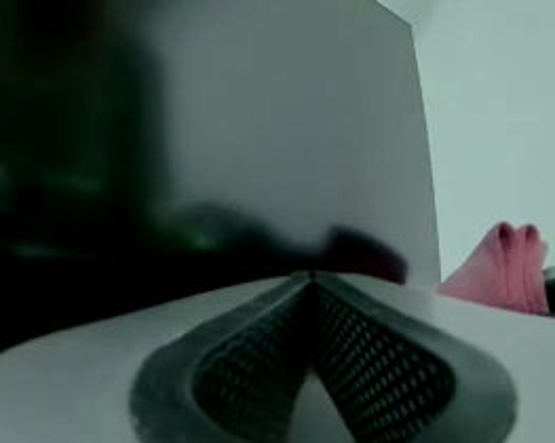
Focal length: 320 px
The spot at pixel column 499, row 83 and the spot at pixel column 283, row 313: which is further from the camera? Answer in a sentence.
The farther one is the spot at pixel column 499, row 83.

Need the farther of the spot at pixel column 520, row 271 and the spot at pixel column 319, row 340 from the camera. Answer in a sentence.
I think the spot at pixel column 520, row 271.

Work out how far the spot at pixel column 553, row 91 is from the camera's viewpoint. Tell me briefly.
Looks like 52.5 centimetres.

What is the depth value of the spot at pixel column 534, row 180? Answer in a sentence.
That's 61.2 centimetres.

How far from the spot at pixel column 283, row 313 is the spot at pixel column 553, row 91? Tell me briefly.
Close to 80.0 centimetres.

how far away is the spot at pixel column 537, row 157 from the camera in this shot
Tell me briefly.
Close to 59.4 centimetres.

